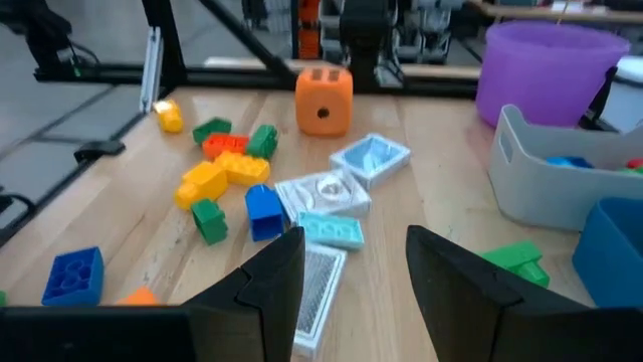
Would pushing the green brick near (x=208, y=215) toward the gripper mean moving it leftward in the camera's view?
no
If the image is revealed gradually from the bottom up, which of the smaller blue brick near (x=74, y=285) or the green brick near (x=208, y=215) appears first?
the smaller blue brick
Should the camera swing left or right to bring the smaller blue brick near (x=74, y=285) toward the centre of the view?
left
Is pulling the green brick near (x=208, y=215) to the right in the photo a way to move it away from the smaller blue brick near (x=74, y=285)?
yes
